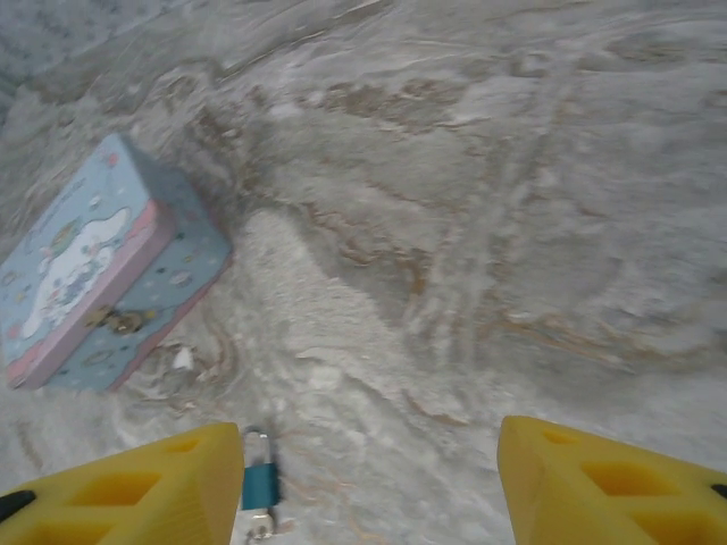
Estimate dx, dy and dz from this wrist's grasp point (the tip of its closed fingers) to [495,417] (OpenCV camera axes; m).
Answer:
(0.066, 0.038, 0.132)

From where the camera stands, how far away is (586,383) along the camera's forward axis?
0.691 feet

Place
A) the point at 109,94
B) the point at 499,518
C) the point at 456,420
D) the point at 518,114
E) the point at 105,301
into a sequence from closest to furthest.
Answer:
the point at 499,518
the point at 456,420
the point at 518,114
the point at 105,301
the point at 109,94

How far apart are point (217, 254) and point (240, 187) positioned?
0.07 m

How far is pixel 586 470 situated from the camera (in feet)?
0.23

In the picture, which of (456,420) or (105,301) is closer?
(456,420)

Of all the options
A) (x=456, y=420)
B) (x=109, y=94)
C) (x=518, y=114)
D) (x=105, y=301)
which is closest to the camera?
(x=456, y=420)

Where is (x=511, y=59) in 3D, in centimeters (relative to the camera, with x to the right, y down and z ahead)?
(9.4, -13.8, 28.4)

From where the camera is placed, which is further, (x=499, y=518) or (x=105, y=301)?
(x=105, y=301)

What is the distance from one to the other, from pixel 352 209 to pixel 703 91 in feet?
0.68

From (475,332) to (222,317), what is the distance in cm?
19.5

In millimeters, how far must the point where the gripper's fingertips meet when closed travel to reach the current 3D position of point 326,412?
188

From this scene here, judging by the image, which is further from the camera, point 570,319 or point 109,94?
point 109,94

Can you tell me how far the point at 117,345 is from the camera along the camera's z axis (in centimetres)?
33.8

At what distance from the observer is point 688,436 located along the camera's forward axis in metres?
0.19

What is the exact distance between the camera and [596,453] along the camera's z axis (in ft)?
0.24

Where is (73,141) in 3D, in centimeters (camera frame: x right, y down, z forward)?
(-37.0, -16.7, 55.6)

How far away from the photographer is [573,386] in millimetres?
213

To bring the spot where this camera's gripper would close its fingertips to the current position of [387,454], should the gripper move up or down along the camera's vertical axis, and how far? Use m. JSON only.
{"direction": "down", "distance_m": 0.066}

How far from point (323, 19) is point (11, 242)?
0.48 metres

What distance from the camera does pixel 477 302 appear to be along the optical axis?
0.813ft

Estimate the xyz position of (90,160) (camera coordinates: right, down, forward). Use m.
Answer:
(-0.221, -0.091, 0.354)

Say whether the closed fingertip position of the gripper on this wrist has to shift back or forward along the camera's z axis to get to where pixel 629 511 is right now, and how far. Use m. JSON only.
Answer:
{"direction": "back", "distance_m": 0.035}

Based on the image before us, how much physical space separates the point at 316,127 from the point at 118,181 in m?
0.15

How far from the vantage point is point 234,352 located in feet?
1.06

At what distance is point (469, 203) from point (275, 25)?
11.32 inches

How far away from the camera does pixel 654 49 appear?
0.24m
